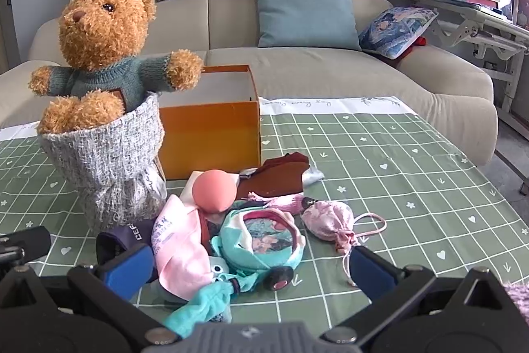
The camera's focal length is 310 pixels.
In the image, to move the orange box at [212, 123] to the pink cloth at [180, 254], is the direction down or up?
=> Down
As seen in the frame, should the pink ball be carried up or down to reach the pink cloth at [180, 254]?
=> Down
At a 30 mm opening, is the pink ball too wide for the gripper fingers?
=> Yes
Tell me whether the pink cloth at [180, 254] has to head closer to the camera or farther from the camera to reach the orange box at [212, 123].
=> Farther
